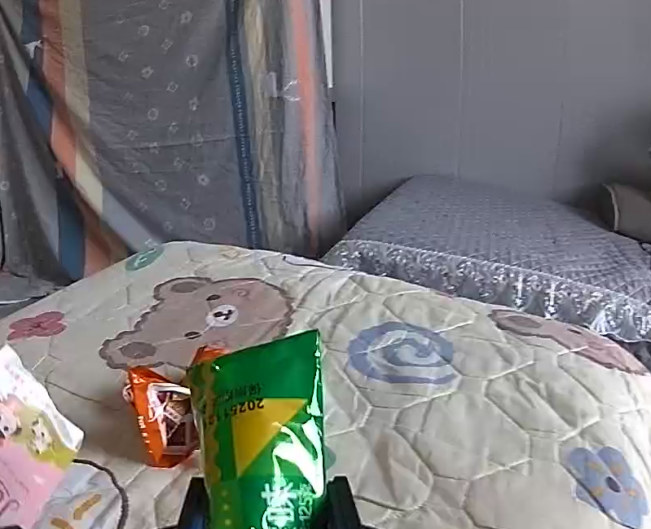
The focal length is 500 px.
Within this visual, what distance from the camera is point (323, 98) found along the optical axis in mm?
1658

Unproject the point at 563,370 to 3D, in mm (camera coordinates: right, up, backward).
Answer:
(231, -91, -435)

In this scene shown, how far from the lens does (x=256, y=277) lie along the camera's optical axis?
0.64 meters

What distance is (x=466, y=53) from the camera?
179.4 cm

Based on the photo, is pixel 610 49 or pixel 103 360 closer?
pixel 103 360

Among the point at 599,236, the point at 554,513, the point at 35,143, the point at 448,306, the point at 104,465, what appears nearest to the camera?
the point at 554,513

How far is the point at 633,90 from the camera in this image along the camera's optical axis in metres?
1.61

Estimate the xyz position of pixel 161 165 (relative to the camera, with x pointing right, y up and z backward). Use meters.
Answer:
(-0.588, 0.380, -1.757)

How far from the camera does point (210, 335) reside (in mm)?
510

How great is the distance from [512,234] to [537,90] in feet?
2.62

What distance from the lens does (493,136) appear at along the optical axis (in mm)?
1877

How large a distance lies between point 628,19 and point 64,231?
2.50 metres

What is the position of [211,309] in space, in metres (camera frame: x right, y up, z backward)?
(-0.131, -0.050, -0.564)

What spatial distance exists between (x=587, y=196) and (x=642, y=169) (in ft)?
0.90

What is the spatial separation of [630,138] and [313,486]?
2066 millimetres

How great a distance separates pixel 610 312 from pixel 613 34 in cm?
127.0

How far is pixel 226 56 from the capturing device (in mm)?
1549

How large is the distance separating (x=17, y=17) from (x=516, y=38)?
2.04m

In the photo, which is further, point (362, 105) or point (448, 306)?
point (362, 105)

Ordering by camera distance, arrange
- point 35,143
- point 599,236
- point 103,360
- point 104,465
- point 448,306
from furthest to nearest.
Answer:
point 35,143
point 599,236
point 448,306
point 103,360
point 104,465

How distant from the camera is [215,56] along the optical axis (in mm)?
1560

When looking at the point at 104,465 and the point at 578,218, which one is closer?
the point at 104,465

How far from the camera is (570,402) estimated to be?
1.275 feet
